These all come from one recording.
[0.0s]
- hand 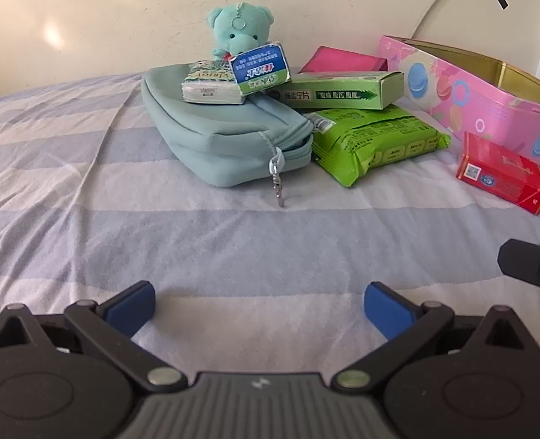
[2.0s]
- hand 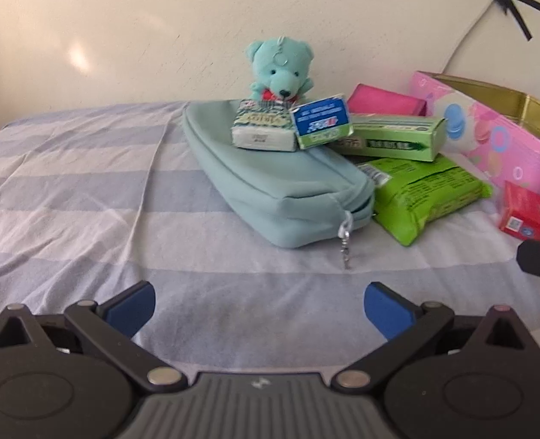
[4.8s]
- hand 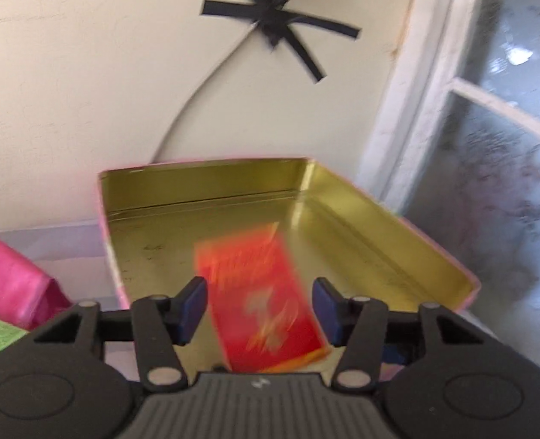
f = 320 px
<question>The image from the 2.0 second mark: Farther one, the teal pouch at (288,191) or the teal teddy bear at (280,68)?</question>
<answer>the teal teddy bear</answer>
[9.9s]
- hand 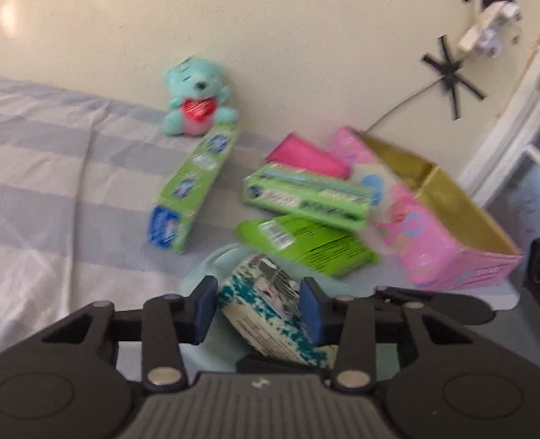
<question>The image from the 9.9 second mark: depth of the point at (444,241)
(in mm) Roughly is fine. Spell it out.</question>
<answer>three hundred twenty-one millimetres</answer>
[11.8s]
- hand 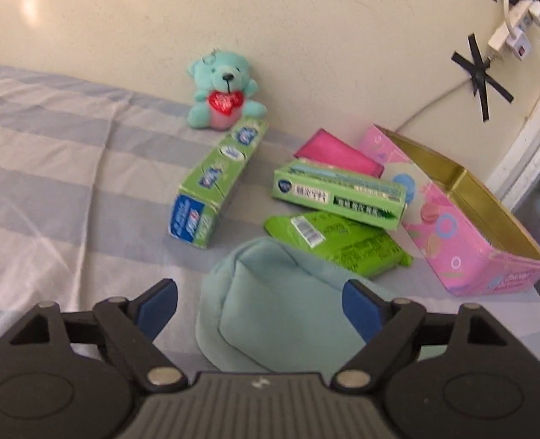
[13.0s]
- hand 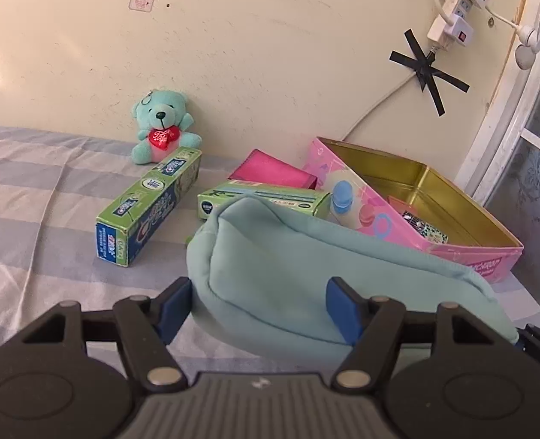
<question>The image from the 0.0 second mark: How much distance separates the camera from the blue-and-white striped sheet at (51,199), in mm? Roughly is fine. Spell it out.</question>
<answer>one hundred ninety-three millimetres</answer>
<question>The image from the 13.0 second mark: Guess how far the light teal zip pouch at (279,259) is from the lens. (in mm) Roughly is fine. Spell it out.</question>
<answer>one hundred fifty-five millimetres</answer>
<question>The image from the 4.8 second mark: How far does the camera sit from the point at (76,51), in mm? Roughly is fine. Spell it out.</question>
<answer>two hundred thirty-six millimetres</answer>
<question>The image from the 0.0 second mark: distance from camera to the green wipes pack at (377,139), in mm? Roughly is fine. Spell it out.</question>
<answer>two hundred twenty-one millimetres</answer>
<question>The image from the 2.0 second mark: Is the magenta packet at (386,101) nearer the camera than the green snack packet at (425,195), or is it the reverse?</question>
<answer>the green snack packet</answer>
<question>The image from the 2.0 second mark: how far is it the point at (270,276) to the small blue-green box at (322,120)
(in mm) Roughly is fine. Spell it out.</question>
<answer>one hundred ten millimetres</answer>
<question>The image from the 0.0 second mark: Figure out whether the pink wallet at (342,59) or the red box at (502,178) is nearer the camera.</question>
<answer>the red box</answer>
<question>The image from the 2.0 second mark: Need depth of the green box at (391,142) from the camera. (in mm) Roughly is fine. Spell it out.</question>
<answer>two hundred sixty-three millimetres</answer>
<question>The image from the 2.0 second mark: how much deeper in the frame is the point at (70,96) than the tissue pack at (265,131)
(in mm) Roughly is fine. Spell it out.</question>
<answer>one hundred eighty-three millimetres</answer>
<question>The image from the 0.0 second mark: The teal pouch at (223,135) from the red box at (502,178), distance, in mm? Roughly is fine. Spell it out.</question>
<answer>two hundred fifteen millimetres</answer>
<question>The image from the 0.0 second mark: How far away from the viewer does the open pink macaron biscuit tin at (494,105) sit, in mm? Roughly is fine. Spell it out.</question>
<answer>two hundred thirty millimetres</answer>
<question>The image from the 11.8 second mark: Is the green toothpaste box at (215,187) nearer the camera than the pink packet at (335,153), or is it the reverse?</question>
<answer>the green toothpaste box</answer>
